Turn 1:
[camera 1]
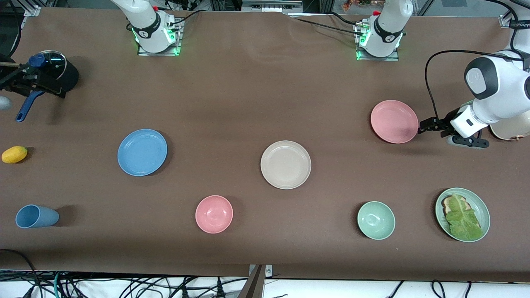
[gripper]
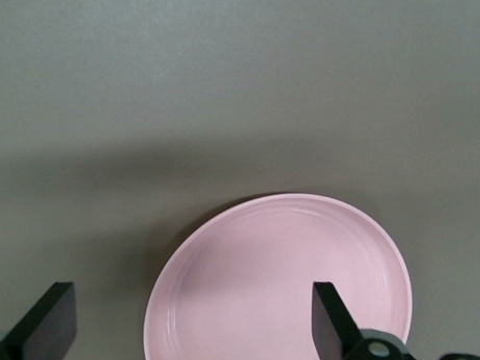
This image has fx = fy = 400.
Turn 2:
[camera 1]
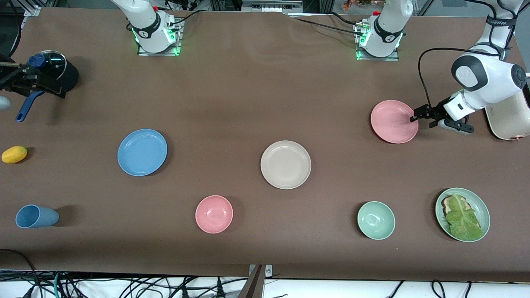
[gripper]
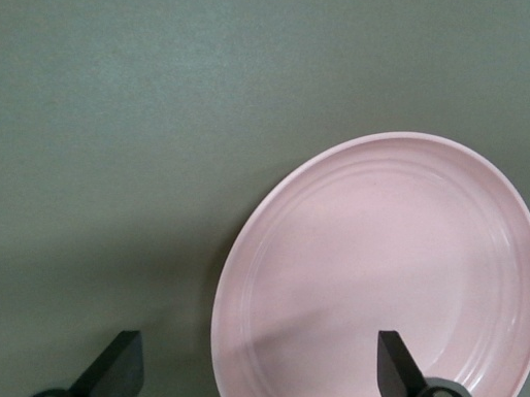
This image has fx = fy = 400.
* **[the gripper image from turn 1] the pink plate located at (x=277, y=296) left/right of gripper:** right
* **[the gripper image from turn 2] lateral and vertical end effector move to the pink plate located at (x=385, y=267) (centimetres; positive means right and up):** [6.9, 1.0]
